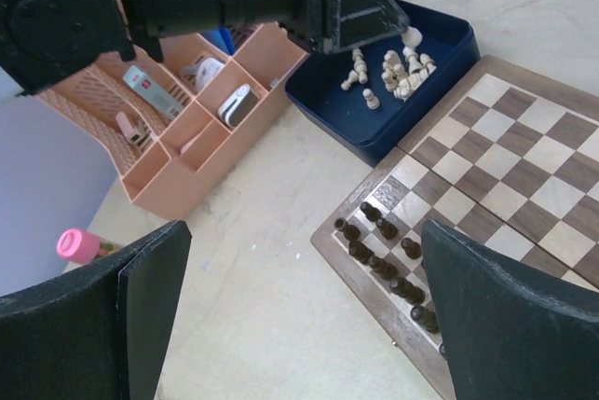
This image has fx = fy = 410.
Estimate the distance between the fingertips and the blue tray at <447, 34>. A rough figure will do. 430 mm.
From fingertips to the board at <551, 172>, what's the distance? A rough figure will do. 299 mm.
